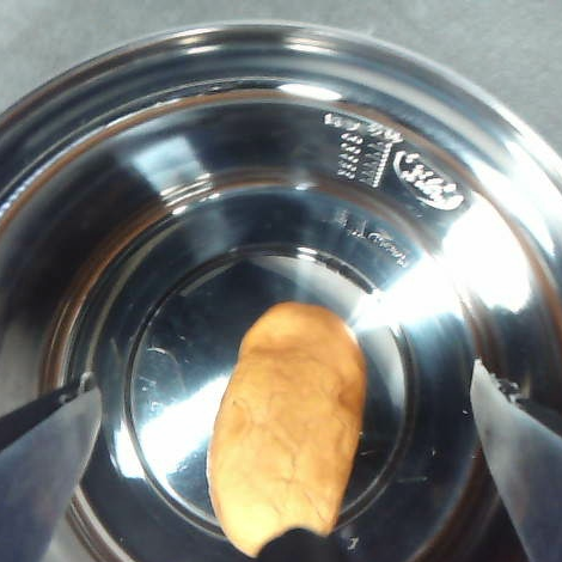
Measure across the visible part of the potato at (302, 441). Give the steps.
Actual span ≈ 5.1 cm
Edges: (213, 430), (357, 448)
Span in pixels = √((357 - 213)² + (448 - 430)²) = 145 px
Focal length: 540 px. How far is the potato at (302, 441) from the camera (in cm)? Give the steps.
Distance = focal length · actual span / span in pixels = 540 · 5.1 / 145 = 19.0 cm
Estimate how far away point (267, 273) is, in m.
0.271
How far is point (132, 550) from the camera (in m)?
0.226
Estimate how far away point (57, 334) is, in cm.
22.4
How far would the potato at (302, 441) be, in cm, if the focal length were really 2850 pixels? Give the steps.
Distance = focal length · actual span / span in pixels = 2850 · 5.1 / 145 = 100.2 cm
